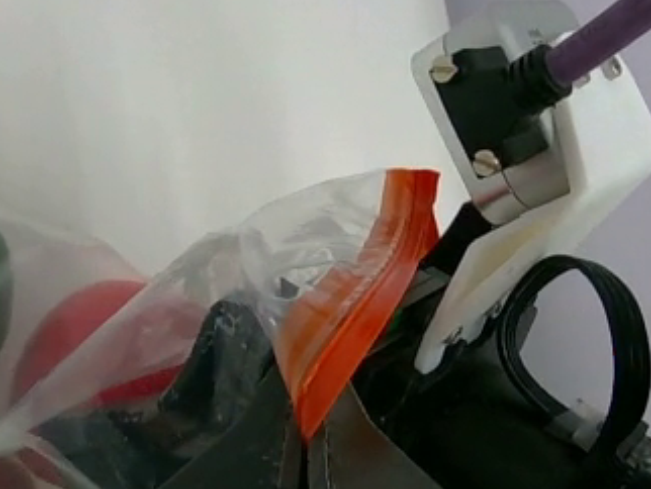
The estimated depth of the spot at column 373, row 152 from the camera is 21 inches.
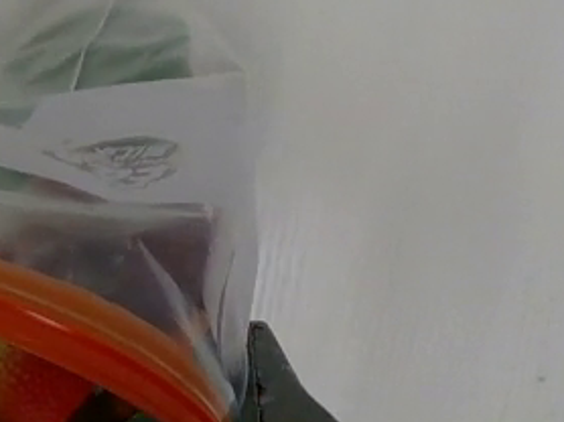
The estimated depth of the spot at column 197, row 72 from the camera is 14 inches.
